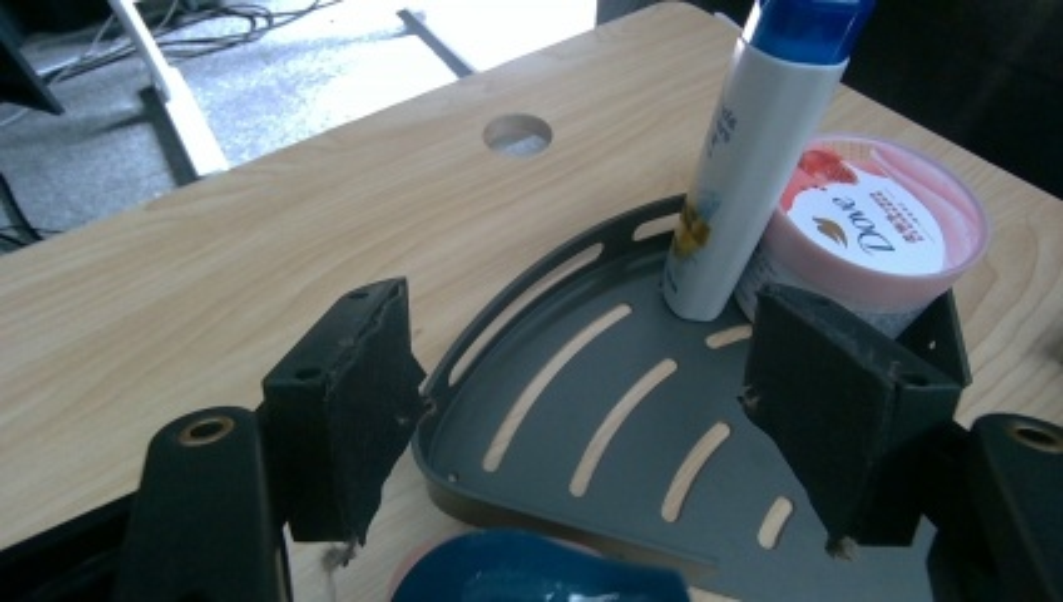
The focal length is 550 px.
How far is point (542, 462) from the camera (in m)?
0.247
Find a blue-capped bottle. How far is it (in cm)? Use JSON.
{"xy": [798, 33], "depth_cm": 17.2}
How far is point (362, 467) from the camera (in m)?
0.079
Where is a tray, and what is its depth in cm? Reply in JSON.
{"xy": [587, 442], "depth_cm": 25.4}
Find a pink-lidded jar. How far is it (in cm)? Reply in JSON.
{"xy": [876, 234], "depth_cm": 23.7}
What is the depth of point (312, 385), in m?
0.068
